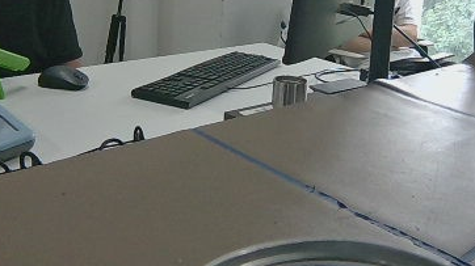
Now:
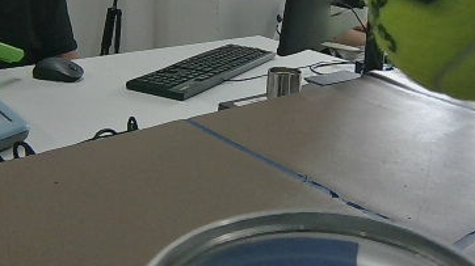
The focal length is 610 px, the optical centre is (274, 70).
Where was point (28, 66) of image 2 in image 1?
[33, 74]
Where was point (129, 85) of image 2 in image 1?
[134, 94]
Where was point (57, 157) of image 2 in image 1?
[64, 168]
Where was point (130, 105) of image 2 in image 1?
[136, 114]
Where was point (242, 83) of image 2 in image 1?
[246, 91]
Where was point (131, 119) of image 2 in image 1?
[137, 129]
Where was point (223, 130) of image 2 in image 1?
[230, 140]
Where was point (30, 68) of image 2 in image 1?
[35, 77]
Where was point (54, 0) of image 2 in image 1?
[59, 8]
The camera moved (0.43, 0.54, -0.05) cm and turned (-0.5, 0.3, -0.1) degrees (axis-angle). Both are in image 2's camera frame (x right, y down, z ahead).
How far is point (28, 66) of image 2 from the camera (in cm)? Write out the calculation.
Match in image 1: (33, 74)
Lens distortion: small
Without the rotation = (33, 74) rotated by (0.5, -0.3, 0.1) degrees = (29, 68)
Disparity in y = 68 - 66 = 2 px, too small to triangulate
Estimated depth ≈ 133.8 cm
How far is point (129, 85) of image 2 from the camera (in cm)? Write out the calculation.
Match in image 1: (134, 94)
Lens distortion: small
Without the rotation = (134, 94) rotated by (0.5, -0.3, 0.1) degrees = (131, 88)
Disparity in y = 88 - 85 = 3 px, too small to triangulate
Estimated depth ≈ 123.5 cm
